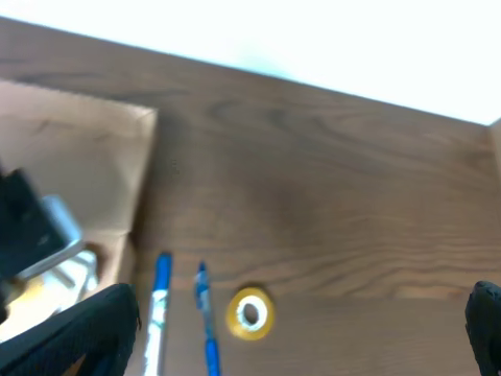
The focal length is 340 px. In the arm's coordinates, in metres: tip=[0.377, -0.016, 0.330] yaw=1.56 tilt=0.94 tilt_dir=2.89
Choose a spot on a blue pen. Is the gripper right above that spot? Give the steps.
Blue pen: at (201, 277)
Where the gripper would land: (206, 347)
Gap right in the picture ≈ -0.015 m
Gap up in the picture ≈ 0.076 m
Picture right, in the arm's axes = (cos(yaw), sin(yaw)) = (cos(1.56), sin(1.56)) = (0.011, 1.000)
Picture up, in the arm's axes = (-sin(yaw), cos(yaw)) = (-1.000, 0.011)
Move = gap right × picture right + gap up × picture up = -0.015 × (0.011, 1.000) + 0.076 × (-1.000, 0.011) = (-0.076, -0.014) m
Goal = tip + move = (0.377, -0.016) + (-0.076, -0.014) = (0.301, -0.030) m
Distance to move = √((-0.076)² + (-0.014)²) = 0.077 m
Lined up (within 0.02 m)? 0.077 ≥ 0.02, so no
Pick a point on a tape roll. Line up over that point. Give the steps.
Tape roll: at (247, 329)
Where the gripper would land: (206, 347)
Gap right in the picture ≈ 0.044 m
Gap up in the picture ≈ 0.019 m
Picture right, in the arm's axes = (cos(yaw), sin(yaw)) = (cos(1.56), sin(1.56)) = (0.011, 1.000)
Picture up, in the arm's axes = (-sin(yaw), cos(yaw)) = (-1.000, 0.011)
Move = gap right × picture right + gap up × picture up = 0.044 × (0.011, 1.000) + 0.019 × (-1.000, 0.011) = (-0.019, 0.044) m
Goal = tip + move = (0.377, -0.016) + (-0.019, 0.044) = (0.358, 0.028) m
Distance to move = √((-0.019)² + 0.044²) = 0.048 m
Lined up before moving (within 0.02 m)? 0.048 ≥ 0.02, so no
